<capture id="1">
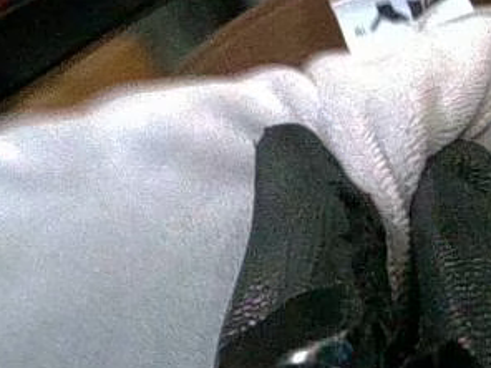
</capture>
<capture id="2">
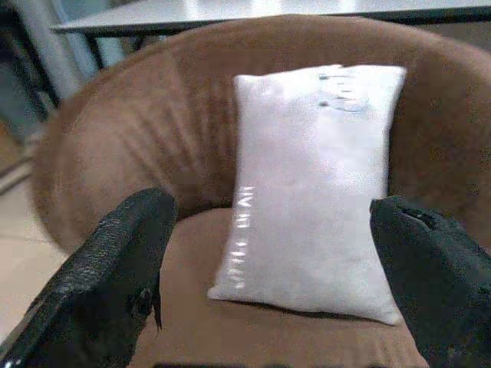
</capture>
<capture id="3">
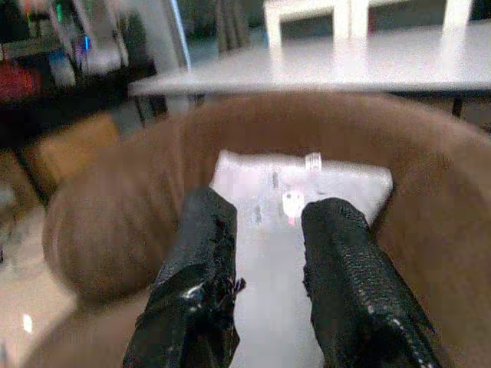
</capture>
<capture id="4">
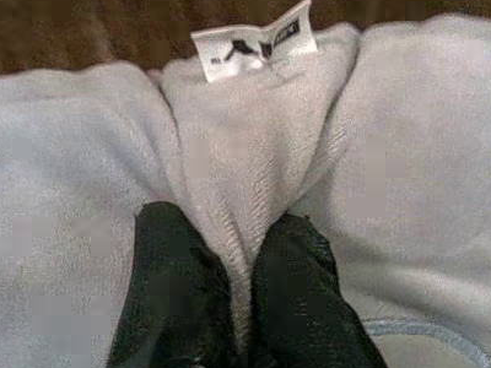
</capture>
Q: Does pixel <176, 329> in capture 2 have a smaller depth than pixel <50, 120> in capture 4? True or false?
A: false
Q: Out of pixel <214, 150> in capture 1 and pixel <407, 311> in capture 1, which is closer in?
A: pixel <407, 311> in capture 1
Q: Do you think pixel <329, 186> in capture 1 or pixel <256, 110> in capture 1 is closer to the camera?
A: pixel <329, 186> in capture 1
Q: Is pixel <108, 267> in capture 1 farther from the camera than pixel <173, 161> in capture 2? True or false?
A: false
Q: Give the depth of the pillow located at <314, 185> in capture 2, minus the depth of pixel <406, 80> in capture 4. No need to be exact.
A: 0.33 meters
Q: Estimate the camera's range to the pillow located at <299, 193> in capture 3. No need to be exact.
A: 0.41 meters
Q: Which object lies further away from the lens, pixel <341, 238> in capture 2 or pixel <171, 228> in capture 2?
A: pixel <341, 238> in capture 2
